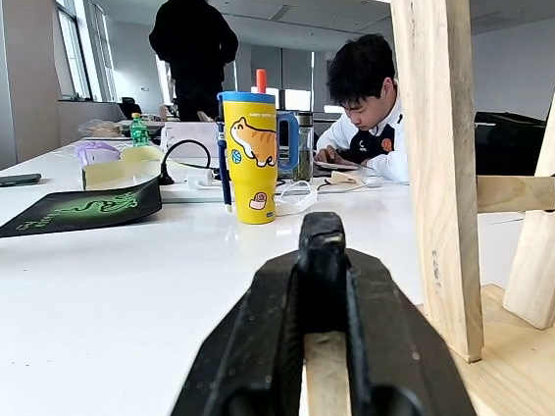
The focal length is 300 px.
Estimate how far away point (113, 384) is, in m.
0.21
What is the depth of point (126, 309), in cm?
28.6
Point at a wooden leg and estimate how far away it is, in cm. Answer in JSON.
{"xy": [429, 10], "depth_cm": 14.1}
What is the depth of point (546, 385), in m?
0.19
